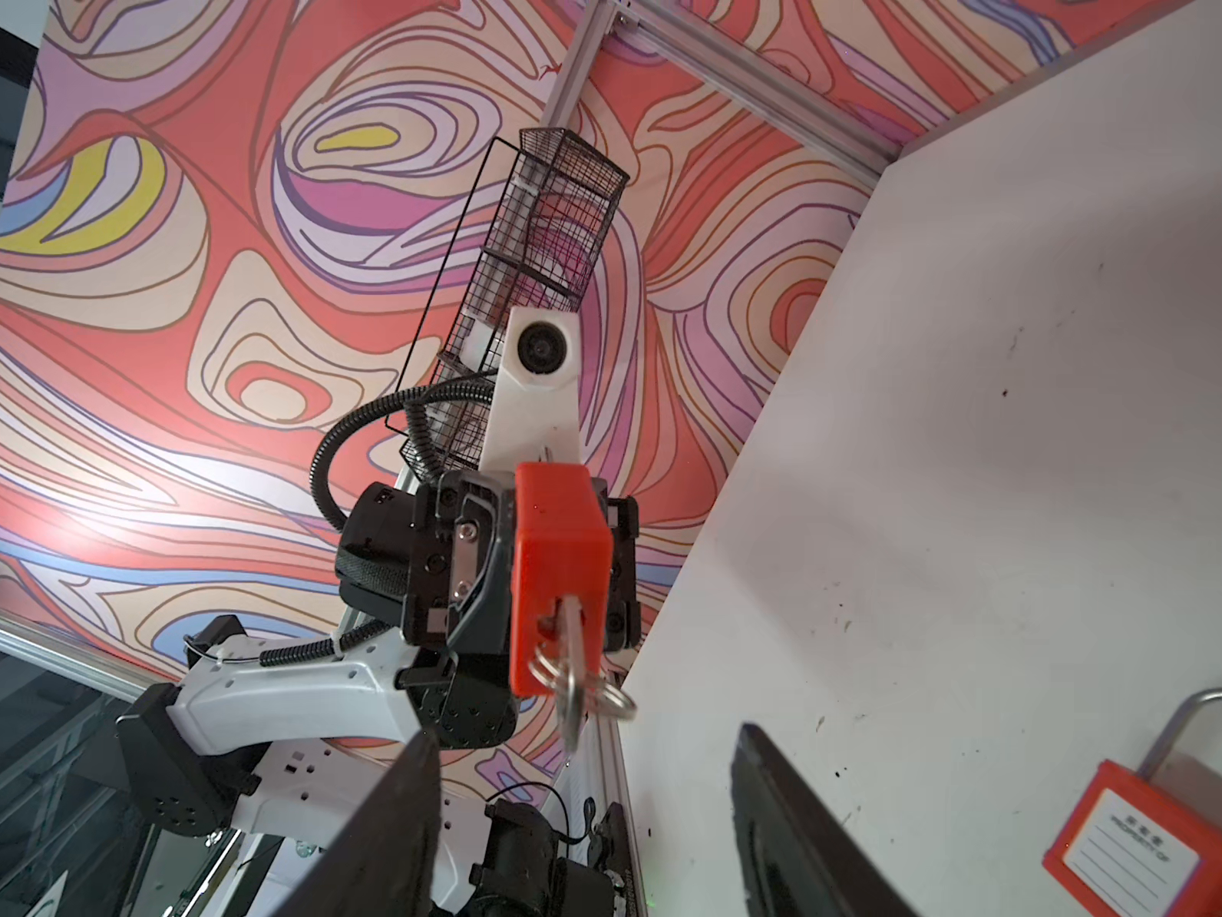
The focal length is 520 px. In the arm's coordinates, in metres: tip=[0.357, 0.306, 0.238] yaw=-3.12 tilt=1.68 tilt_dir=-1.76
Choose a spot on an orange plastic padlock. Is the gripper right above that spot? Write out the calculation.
Orange plastic padlock: at (1141, 859)
Going straight down, the gripper lands: below the picture
Error right in the picture: about 0.012 m
Error up in the picture: about 0.055 m
Picture right, in the arm's axes = (cos(yaw), sin(yaw)) = (cos(-3.12), sin(-3.12)) = (-1.000, -0.022)
Picture up, in the arm's axes = (-sin(yaw), cos(yaw)) = (0.022, -1.000)
Move = error right * picture right + error up * picture up = 0.012 * (-1.000, -0.022) + 0.055 * (0.022, -1.000) = (-0.011, -0.055) m
New position = tip + move = (0.357, 0.306) + (-0.011, -0.055) = (0.346, 0.251) m
Length of the move = sqrt((-0.011)^2 + (-0.055)^2) = 0.056 m
Lined up (within 0.02 m)? 0.056 >= 0.02, so no
